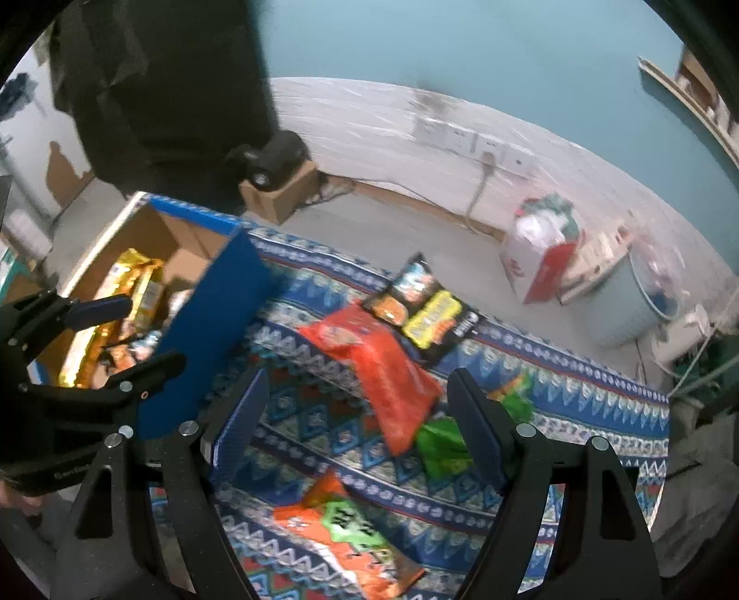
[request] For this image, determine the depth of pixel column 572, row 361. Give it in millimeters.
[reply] approximately 265 millimeters
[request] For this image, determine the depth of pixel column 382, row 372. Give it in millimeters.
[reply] approximately 230 millimeters
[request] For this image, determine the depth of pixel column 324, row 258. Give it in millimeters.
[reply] approximately 344 millimeters
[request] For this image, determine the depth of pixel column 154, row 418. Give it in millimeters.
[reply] approximately 202 millimeters
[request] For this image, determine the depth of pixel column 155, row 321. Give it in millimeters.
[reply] approximately 285 millimeters
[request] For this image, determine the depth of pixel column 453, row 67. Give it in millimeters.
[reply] approximately 481 millimeters
